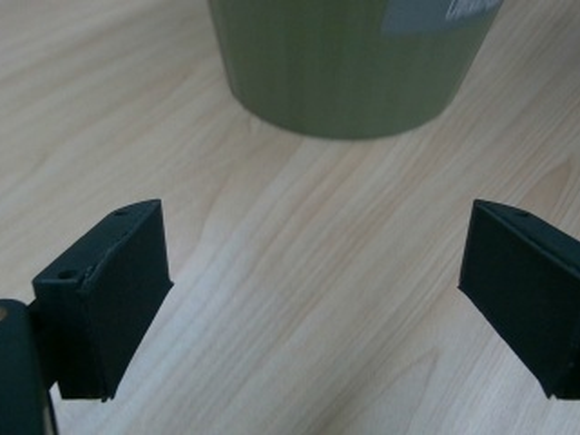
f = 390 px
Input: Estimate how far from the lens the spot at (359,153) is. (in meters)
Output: 0.23 m
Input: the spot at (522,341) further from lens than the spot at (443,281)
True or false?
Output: false
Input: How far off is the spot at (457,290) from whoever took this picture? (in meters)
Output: 0.18 m
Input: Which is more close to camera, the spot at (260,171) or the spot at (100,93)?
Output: the spot at (260,171)
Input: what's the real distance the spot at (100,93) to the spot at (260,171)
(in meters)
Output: 0.14 m
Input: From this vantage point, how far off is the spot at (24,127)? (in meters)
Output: 0.25 m
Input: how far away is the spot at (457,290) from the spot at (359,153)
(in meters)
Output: 0.09 m
